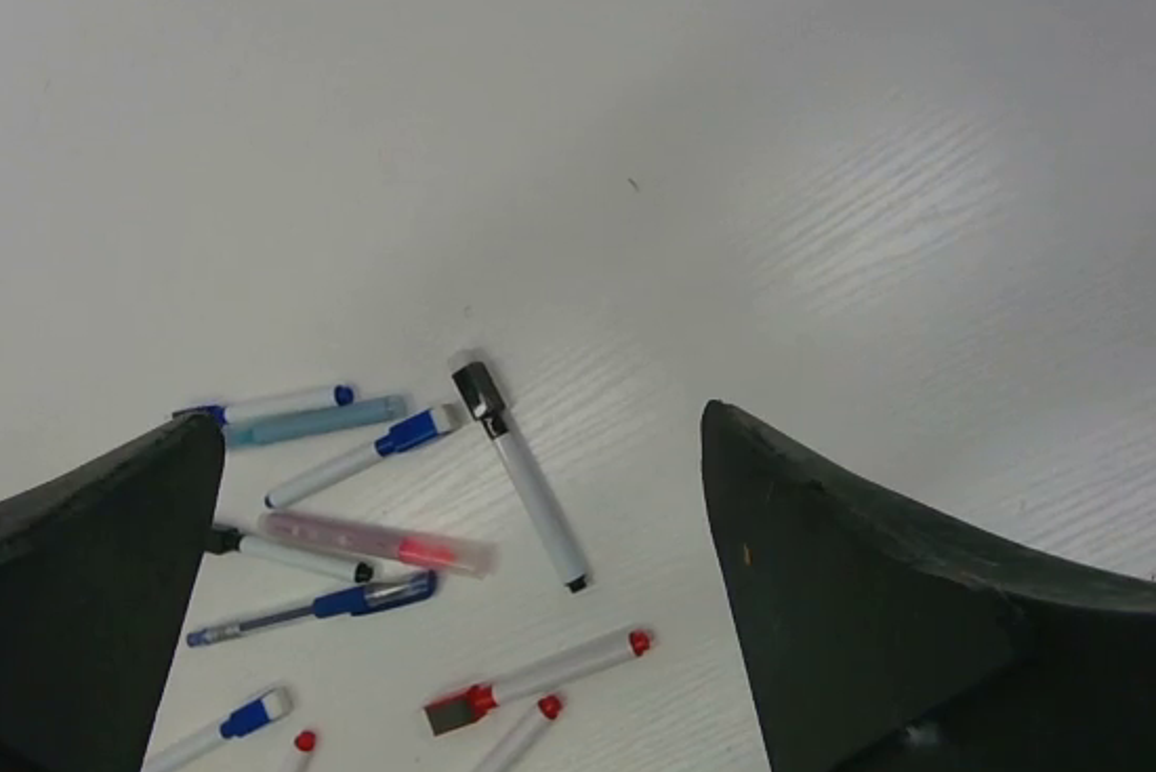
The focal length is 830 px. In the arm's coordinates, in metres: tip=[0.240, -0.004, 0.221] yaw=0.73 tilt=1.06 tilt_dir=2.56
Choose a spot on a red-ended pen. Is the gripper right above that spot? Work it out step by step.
Red-ended pen: pixel (467, 707)
Going straight down, the gripper lands at: (691, 421)
Offset right in the image: about -0.098 m
Offset up in the image: about -0.119 m
Image right, in the arm's axes = (cos(yaw), sin(yaw)) = (cos(0.73), sin(0.73)) = (0.745, 0.667)
Image up, in the arm's axes = (-sin(yaw), cos(yaw)) = (-0.667, 0.745)
Move = offset right * image right + offset up * image up = -0.098 * (0.745, 0.667) + (-0.119) * (-0.667, 0.745) = (0.006, -0.154) m
Goal = tip + move = (0.240, -0.004) + (0.006, -0.154) = (0.246, -0.158) m
Length of the move = sqrt(0.006^2 + (-0.154)^2) = 0.154 m
Lined up (within 0.02 m)? 0.154 >= 0.02, so no
